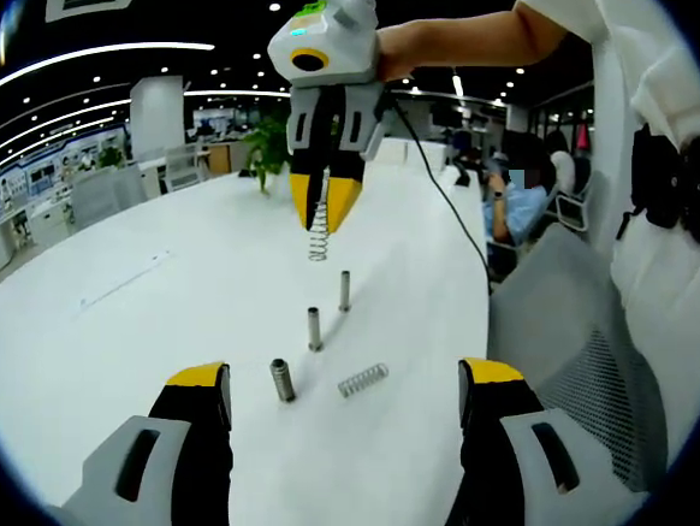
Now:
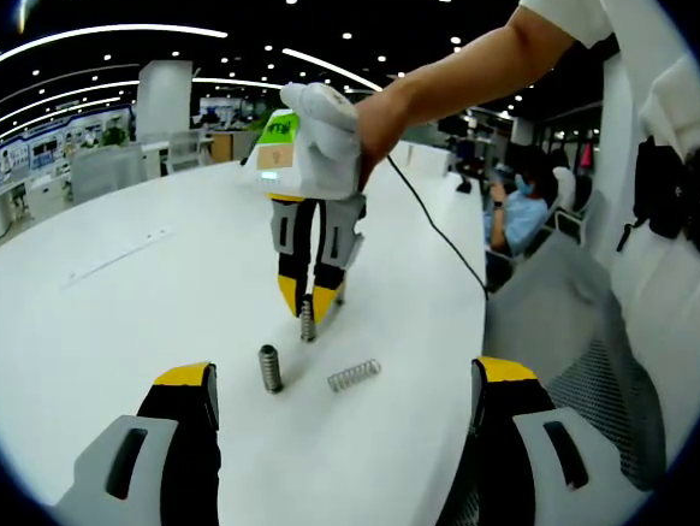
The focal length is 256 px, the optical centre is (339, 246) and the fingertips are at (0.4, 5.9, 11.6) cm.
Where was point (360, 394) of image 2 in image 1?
[369, 399]
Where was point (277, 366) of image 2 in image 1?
[288, 377]
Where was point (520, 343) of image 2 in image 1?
[525, 336]
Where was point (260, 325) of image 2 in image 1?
[270, 340]
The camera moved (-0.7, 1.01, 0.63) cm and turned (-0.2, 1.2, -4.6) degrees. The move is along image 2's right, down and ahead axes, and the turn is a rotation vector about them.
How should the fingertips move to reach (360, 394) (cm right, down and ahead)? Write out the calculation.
Match in image 1: (369, 399)
Lens distortion: too large to triangulate
Estimated depth ~ 21.5 cm
Right of the camera ~ 1.9 cm
Down from the camera ~ 14.2 cm
Offset = (right, down, depth) - fingertips = (1.9, 14.2, 21.5) - (0.4, 5.9, 11.6) = (1.5, 8.3, 9.9) cm
Between the fingers? no
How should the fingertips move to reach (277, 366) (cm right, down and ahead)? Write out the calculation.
Match in image 1: (288, 377)
Lens distortion: too large to triangulate
Estimated depth ~ 19.2 cm
Right of the camera ~ -5.2 cm
Down from the camera ~ 10.0 cm
Offset = (right, down, depth) - fingertips = (-5.2, 10.0, 19.2) - (0.4, 5.9, 11.6) = (-5.6, 4.1, 7.6) cm
Between the fingers? no
